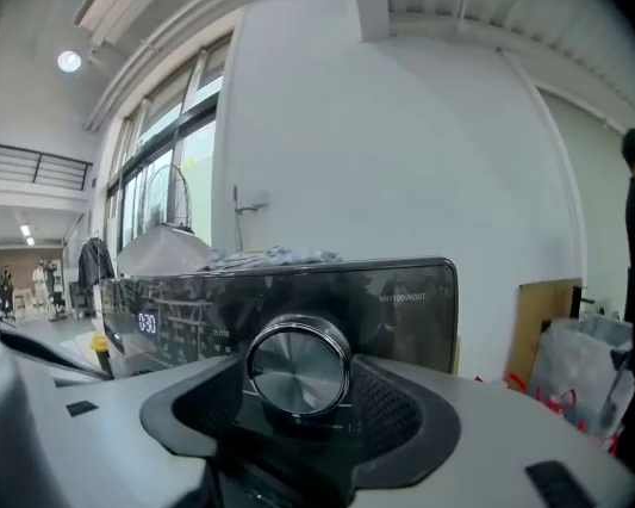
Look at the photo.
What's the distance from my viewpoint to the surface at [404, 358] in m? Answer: Roughly 0.100 m.
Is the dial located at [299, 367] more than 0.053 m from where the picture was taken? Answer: Yes.
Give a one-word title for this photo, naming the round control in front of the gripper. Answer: Knob
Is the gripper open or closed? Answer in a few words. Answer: Open, around the knob
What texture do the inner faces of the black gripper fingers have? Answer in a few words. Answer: Small raised dots or bumps
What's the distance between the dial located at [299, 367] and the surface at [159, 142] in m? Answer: Roughly 2.664 m.
